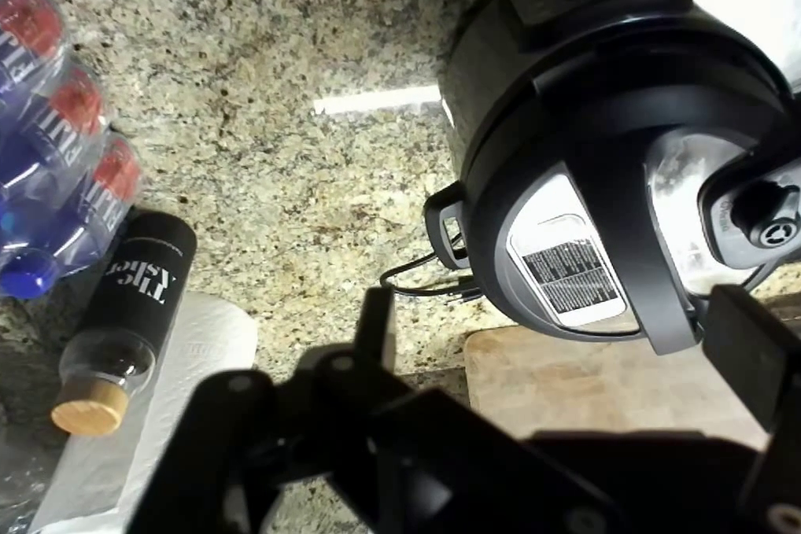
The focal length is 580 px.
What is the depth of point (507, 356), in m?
0.726
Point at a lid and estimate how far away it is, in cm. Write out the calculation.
Location: (91, 403)
Edges: (58, 394), (121, 419)
Size in the image = sqrt((121 - 58)^2 + (419 - 394)^2) = 68 px
Actual size: about 5.0 cm
Distance = focal length * actual size / size in the image = 580 * 5.0 / 68 = 42.6 cm
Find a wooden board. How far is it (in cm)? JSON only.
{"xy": [549, 383], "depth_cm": 68.3}
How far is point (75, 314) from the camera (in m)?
0.583
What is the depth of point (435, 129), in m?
0.567
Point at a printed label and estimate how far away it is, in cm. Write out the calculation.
Location: (137, 273)
Edges: (113, 263), (167, 288)
Size in the image = sqrt((167 - 113)^2 + (288 - 263)^2) = 60 px
Actual size: about 5.4 cm
Distance = focal length * actual size / size in the image = 580 * 5.4 / 60 = 52.2 cm
